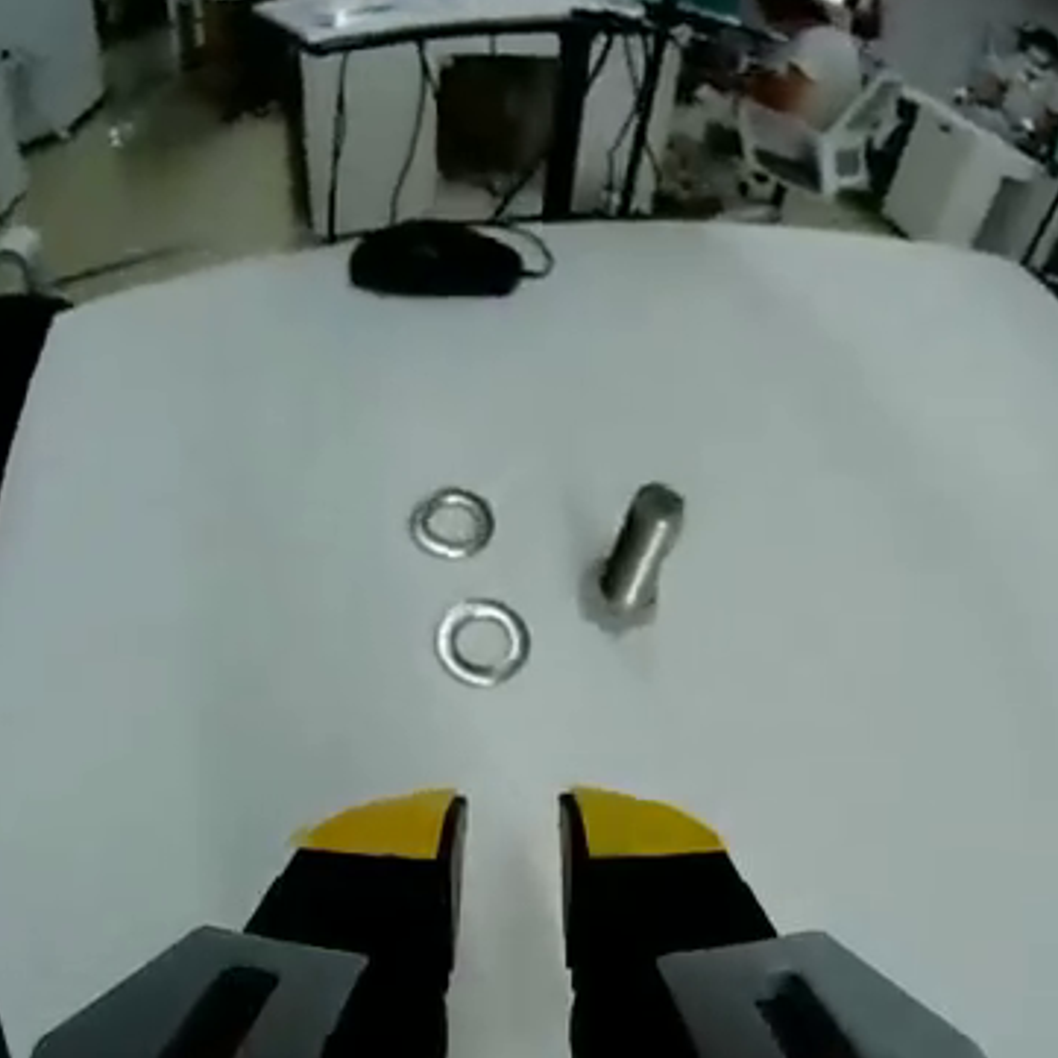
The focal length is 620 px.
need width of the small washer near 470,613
The small washer near 470,613 is roughly 35mm across.
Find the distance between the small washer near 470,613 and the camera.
The distance between the lens and the small washer near 470,613 is 246mm.
